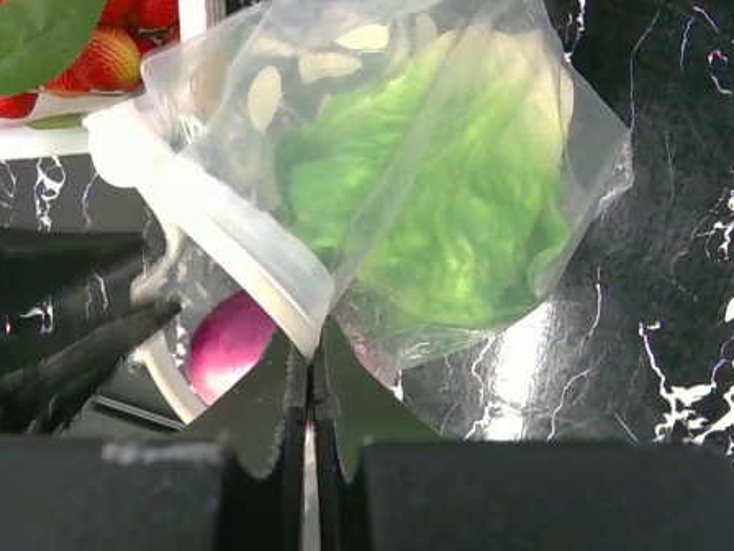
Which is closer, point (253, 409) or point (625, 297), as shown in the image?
point (253, 409)

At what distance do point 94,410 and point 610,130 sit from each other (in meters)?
0.416

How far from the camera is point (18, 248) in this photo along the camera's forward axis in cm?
24.2

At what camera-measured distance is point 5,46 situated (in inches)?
11.12

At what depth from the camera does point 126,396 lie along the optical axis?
19.00 inches

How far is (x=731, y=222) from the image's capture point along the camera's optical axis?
34.8cm

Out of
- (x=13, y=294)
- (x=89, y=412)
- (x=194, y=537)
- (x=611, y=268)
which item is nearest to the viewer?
(x=194, y=537)

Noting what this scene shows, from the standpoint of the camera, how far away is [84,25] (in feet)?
0.963

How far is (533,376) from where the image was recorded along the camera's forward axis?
1.294ft

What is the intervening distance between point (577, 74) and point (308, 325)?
28.0 cm

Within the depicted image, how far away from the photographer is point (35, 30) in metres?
0.285

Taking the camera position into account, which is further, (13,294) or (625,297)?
(625,297)

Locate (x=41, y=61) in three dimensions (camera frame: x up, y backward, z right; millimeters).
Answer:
(103, -291, -156)

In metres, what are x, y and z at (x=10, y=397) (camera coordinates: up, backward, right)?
(-0.040, -0.201, -0.116)

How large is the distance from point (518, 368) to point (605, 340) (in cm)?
5.2

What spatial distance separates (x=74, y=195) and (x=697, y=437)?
433 millimetres

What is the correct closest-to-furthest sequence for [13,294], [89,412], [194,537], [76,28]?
[194,537] → [13,294] → [76,28] → [89,412]

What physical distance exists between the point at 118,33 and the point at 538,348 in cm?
29.6

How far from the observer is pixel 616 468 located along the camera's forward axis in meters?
0.034

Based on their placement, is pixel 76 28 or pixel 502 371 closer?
pixel 76 28

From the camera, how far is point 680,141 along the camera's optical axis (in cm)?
34.6

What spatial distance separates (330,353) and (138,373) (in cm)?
40.2

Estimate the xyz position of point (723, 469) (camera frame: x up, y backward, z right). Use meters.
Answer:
(-0.010, -0.035, 0.018)
